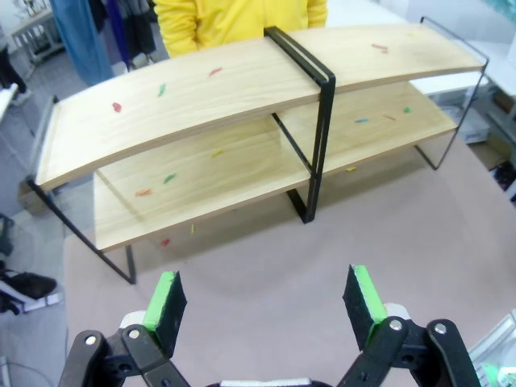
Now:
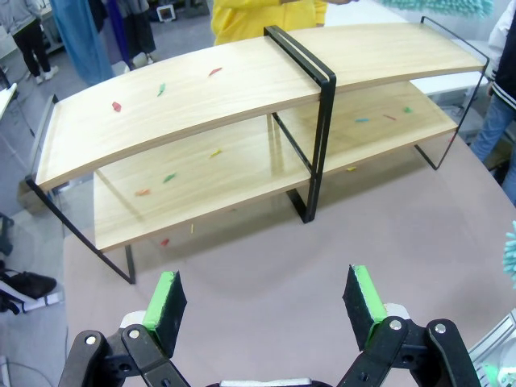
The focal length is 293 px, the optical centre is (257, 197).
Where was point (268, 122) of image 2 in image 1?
[268, 122]
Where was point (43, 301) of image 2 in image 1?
[44, 302]
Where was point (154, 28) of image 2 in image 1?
[154, 29]
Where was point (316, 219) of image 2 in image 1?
[316, 219]
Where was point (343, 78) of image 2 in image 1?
[343, 79]
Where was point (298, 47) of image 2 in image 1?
[298, 47]
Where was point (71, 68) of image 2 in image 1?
[71, 69]
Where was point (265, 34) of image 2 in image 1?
[265, 35]
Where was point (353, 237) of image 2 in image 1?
[353, 237]
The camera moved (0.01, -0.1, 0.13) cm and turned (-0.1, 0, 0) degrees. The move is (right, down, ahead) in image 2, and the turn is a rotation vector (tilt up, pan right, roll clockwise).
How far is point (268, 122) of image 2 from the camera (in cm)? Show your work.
Match in image 1: (268, 122)
Lens distortion: small
With the camera's turn undone = (268, 122) rotated by (0.1, 0, 0) degrees = (268, 121)
Shift in y = 121 - 122 = -1 px, too small to triangulate
Depth by eye ≈ 60.0 cm
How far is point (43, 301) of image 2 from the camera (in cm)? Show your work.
Match in image 1: (44, 302)
Lens distortion: too large to triangulate
Depth by eye ≈ 139.4 cm
